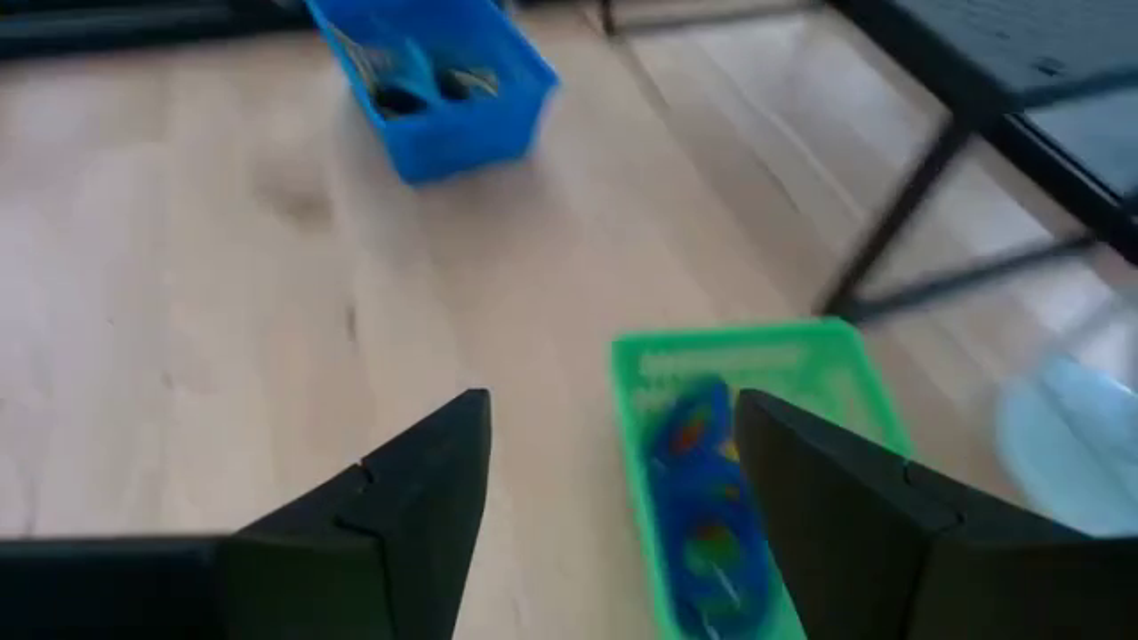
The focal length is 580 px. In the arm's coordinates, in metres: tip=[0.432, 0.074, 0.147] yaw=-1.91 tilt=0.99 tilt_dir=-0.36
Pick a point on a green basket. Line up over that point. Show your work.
Green basket: at (801, 361)
Spot straight below the gripper: (573, 588)
Gap right in the picture ≈ 0.103 m
Gap up in the picture ≈ 0.092 m
Picture right, in the arm's axes = (cos(yaw), sin(yaw)) = (cos(-1.91), sin(-1.91)) = (-0.333, -0.943)
Picture up, in the arm's axes = (-sin(yaw), cos(yaw)) = (0.943, -0.333)
Move = gap right · picture right + gap up · picture up = 0.103 · (-0.333, -0.943) + 0.092 · (0.943, -0.333) = (0.052, -0.128) m
Goal = tip + move = (0.432, 0.074) + (0.052, -0.128) = (0.484, -0.054) m
Length of the move = √(0.052² + (-0.128)²) = 0.138 m
Already lined up (within 0.02 m)? 0.138 ≥ 0.02, so no
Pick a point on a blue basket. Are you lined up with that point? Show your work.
Blue basket: at (468, 134)
Spot straight below the gripper: (573, 588)
Gap right in the picture ≈ -0.066 m
Gap up in the picture ≈ 0.244 m
Picture right, in the arm's axes = (cos(yaw), sin(yaw)) = (cos(-1.91), sin(-1.91)) = (-0.333, -0.943)
Picture up, in the arm's axes = (-sin(yaw), cos(yaw)) = (0.943, -0.333)
Move = gap right · picture right + gap up · picture up = -0.066 · (-0.333, -0.943) + 0.244 · (0.943, -0.333) = (0.252, -0.019) m
Goal = tip + move = (0.432, 0.074) + (0.252, -0.019) = (0.684, 0.055) m
Length of the move = √(0.252² + (-0.019)²) = 0.253 m
Lined up (within 0.02 m)? 0.253 ≥ 0.02, so no
